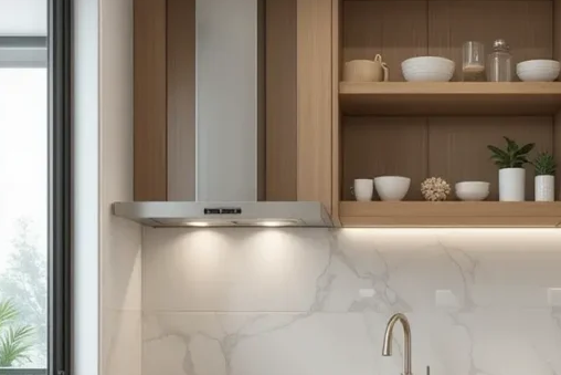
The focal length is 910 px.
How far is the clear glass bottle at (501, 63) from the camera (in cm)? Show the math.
Endpoints: (499, 39), (499, 82)
Real size ≈ 15.9 cm
Apparent size = 82 - 39 = 43 px
Distance = focal length · real size / apparent size = 910 · 15.9 / 43 = 336.5 cm
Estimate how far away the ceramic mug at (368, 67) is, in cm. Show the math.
Endpoints: (343, 69), (388, 68)
Real size ≈ 16.4 cm
Apparent size = √((388 - 343)² + (69 - 68)²) = 45 px
Distance = focal length · real size / apparent size = 910 · 16.4 / 45 = 331.6 cm
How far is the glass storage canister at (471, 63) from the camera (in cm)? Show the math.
Endpoints: (473, 41), (473, 80)
Real size ≈ 14.2 cm
Apparent size = 80 - 41 = 39 px
Distance = focal length · real size / apparent size = 910 · 14.2 / 39 = 331.3 cm
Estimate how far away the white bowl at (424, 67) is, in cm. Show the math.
Endpoints: (401, 69), (455, 69)
Real size ≈ 19.7 cm
Apparent size = 455 - 401 = 54 px
Distance = focal length · real size / apparent size = 910 · 19.7 / 54 = 332.0 cm
